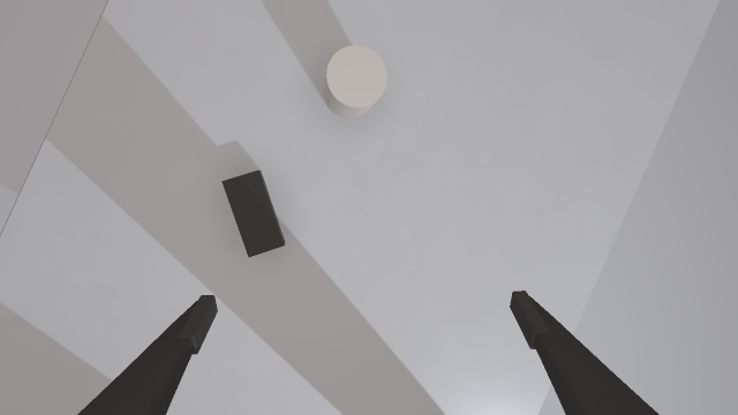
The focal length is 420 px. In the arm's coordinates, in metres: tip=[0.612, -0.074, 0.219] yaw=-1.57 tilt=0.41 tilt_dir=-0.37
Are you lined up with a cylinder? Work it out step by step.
Cylinder: at (354, 81)
Where the gripper would land: (319, 220)
Offset right in the image ≈ 0.031 m
Offset up in the image ≈ 0.135 m
Image right, in the arm's axes = (cos(yaw), sin(yaw)) = (cos(-1.57), sin(-1.57)) = (0.001, -1.000)
Image up, in the arm's axes = (-sin(yaw), cos(yaw)) = (1.000, 0.001)
Move = offset right × image right + offset up × image up = 0.031 × (0.001, -1.000) + 0.135 × (1.000, 0.001) = (0.135, -0.031) m
Goal = tip + move = (0.612, -0.074) + (0.135, -0.031) = (0.747, -0.105) m
Distance to move = √(0.135² + (-0.031)²) = 0.139 m
Lined up (within 0.02 m)? 0.139 ≥ 0.02, so no
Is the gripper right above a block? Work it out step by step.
Block: at (254, 213)
Where the gripper would land: (319, 220)
Offset right in the image ≈ -0.067 m
Offset up in the image ≈ 0.011 m
Image right, in the arm's axes = (cos(yaw), sin(yaw)) = (cos(-1.57), sin(-1.57)) = (0.001, -1.000)
Image up, in the arm's axes = (-sin(yaw), cos(yaw)) = (1.000, 0.001)
Move = offset right × image right + offset up × image up = -0.067 × (0.001, -1.000) + 0.011 × (1.000, 0.001) = (0.011, 0.067) m
Goal = tip + move = (0.612, -0.074) + (0.011, 0.067) = (0.623, -0.007) m
Distance to move = √(0.011² + 0.067²) = 0.068 m
Lined up (within 0.02 m)? 0.068 ≥ 0.02, so no
